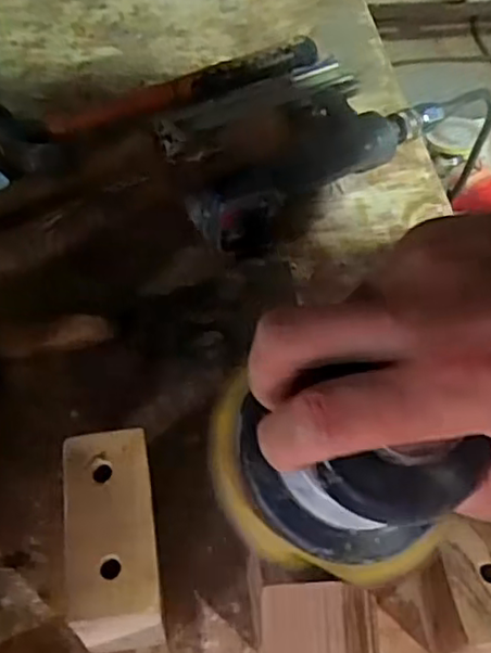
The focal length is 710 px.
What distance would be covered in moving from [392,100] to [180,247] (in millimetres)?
249

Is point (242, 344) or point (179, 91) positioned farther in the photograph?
point (179, 91)

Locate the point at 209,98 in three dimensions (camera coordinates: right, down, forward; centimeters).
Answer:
(-3.0, -18.3, 57.8)

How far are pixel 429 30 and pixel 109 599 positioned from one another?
1.84 meters

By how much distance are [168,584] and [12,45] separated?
506 mm

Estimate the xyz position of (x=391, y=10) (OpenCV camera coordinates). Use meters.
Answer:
(0.335, -0.728, 1.682)

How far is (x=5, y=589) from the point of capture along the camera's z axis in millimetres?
377

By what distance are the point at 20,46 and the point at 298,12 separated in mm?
261

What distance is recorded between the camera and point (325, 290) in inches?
19.77

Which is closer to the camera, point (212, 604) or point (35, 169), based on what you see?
point (212, 604)

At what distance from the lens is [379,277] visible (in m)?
0.25

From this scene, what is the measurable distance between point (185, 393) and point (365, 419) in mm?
239

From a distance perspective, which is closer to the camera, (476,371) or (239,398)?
(476,371)

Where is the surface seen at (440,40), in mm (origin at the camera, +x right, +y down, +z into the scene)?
(495, -727, 1859)

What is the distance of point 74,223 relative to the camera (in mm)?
436

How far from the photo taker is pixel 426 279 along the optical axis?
241mm

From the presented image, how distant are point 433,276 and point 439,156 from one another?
933 millimetres

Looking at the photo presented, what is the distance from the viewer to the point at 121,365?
1.503ft

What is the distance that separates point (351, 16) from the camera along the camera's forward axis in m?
0.69

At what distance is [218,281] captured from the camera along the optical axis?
49.4 cm

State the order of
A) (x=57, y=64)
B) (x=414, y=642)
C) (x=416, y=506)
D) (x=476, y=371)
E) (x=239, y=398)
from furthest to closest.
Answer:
(x=57, y=64) > (x=414, y=642) > (x=239, y=398) > (x=416, y=506) > (x=476, y=371)

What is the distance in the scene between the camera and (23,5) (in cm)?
68.0

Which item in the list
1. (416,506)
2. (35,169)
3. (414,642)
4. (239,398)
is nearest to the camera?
(416,506)
